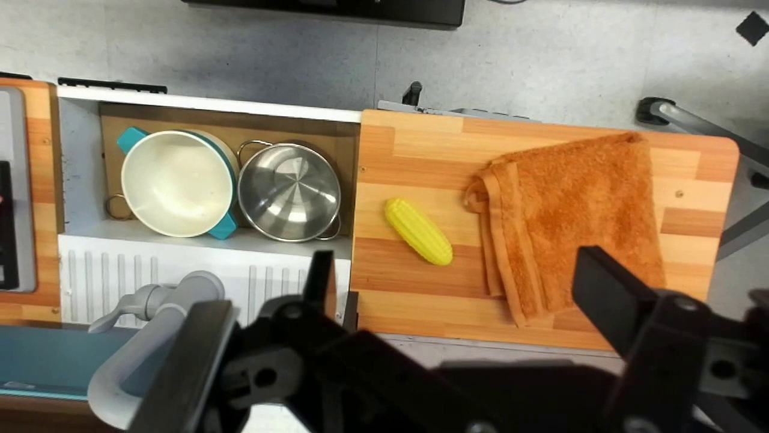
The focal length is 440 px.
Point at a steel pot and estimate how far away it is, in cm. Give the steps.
Pixel: (289, 193)
Edge pixels: (238, 192), (340, 192)
Size in the image = 340 − 238 = 102 px
True size ≈ 11.9 cm
Distance = focal length × true size ÷ size in the image = 440 × 11.9 ÷ 102 = 51.3 cm
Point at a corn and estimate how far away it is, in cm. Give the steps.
Pixel: (419, 232)
Edge pixels: (385, 202), (451, 261)
Size in the image = √((451 − 385)² + (261 − 202)²) = 89 px
True size ≈ 9.4 cm
Distance = focal length × true size ÷ size in the image = 440 × 9.4 ÷ 89 = 46.5 cm
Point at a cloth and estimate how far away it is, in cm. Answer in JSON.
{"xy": [583, 204], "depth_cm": 45.8}
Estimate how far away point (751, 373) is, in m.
0.101
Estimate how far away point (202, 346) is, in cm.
9.3
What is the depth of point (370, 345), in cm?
9.1
